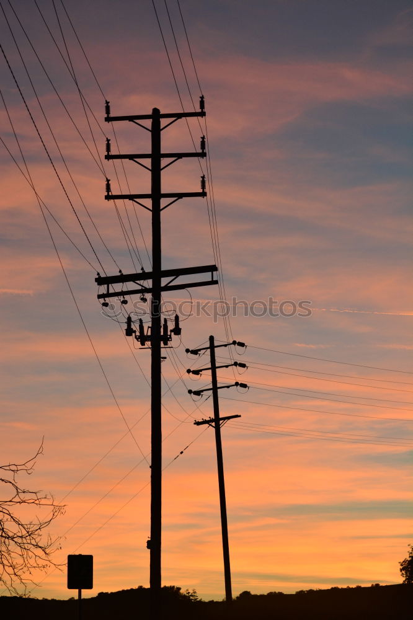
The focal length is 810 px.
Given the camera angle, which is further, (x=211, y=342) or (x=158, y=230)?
(x=211, y=342)

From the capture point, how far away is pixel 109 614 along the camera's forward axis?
121ft

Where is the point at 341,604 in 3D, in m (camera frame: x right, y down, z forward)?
(5.63, 12.32, 33.62)

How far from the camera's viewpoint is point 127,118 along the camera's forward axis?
26.8 metres

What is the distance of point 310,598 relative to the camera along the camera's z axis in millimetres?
35719

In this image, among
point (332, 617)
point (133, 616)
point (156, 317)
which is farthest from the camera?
point (133, 616)

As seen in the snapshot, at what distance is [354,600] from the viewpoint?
34.5m

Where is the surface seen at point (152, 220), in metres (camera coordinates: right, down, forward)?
(-1.72, -2.88, 25.86)

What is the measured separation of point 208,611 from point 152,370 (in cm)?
1722

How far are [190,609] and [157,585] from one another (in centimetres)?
1643

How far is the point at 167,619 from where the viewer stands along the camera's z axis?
3428 centimetres

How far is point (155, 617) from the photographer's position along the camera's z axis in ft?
70.8

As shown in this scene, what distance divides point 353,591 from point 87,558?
20661mm

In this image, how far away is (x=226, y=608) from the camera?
35.7 m

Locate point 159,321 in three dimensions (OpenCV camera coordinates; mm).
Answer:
(-1459, 358, 25094)

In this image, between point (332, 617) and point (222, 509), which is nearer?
point (332, 617)

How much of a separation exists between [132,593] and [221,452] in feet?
27.7

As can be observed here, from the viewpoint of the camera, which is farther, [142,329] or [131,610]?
[131,610]

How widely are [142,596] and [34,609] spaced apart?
598cm

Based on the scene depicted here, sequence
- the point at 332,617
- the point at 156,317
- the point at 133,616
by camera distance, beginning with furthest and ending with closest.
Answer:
1. the point at 133,616
2. the point at 332,617
3. the point at 156,317

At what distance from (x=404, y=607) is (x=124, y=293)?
1720 centimetres

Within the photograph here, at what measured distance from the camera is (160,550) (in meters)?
22.8

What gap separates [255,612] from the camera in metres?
32.6
